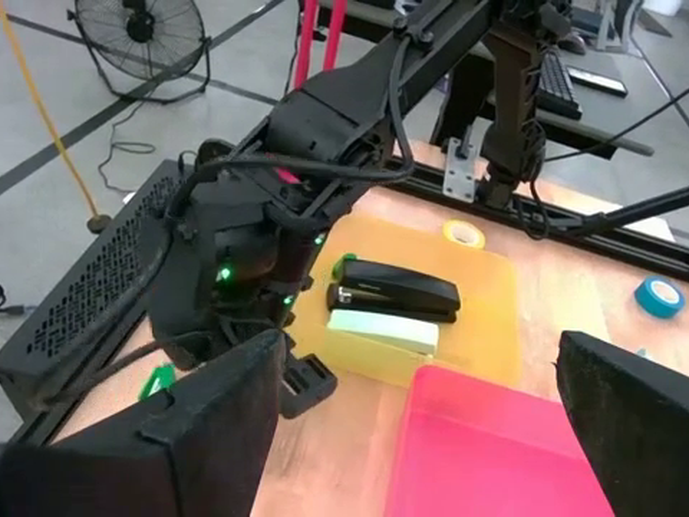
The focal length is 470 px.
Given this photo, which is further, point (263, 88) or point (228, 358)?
point (263, 88)

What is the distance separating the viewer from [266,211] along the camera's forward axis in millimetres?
287

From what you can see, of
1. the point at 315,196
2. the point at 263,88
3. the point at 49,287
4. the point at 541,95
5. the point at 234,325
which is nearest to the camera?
the point at 315,196

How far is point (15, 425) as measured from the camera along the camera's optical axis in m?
1.179

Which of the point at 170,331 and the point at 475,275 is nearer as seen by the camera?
the point at 170,331

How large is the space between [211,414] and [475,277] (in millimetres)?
564

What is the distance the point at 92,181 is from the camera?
6.222 ft

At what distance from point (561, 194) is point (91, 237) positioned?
1.534 m

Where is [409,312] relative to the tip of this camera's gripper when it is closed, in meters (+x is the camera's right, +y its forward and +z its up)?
(0.058, 0.419, -0.041)

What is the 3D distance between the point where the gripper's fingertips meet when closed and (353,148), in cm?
20.6

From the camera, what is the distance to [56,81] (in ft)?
7.760

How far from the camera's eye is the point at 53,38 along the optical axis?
8.720 feet

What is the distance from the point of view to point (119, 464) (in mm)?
52

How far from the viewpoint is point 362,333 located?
1.539 feet

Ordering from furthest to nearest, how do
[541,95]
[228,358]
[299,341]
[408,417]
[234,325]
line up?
[541,95] → [299,341] → [408,417] → [234,325] → [228,358]

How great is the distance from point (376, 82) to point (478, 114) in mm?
631

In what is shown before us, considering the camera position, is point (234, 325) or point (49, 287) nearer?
point (234, 325)

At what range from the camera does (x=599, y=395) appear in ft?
0.280

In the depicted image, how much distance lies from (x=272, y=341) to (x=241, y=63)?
3.104 m

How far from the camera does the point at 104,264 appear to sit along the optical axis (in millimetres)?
869

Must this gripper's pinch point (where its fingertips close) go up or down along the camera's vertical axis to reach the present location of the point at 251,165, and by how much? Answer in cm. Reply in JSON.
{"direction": "up", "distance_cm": 7.7}

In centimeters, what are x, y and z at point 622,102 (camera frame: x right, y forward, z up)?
(66.0, 105.8, 37.0)

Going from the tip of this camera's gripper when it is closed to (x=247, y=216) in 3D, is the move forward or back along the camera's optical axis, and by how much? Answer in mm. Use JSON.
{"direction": "forward", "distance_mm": 171}

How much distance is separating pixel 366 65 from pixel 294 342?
0.813 ft

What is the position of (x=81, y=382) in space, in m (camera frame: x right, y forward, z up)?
(-0.223, 0.407, -0.106)

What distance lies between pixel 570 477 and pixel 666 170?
3196 millimetres

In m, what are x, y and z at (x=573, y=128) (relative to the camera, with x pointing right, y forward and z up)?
(0.466, 0.914, 0.264)
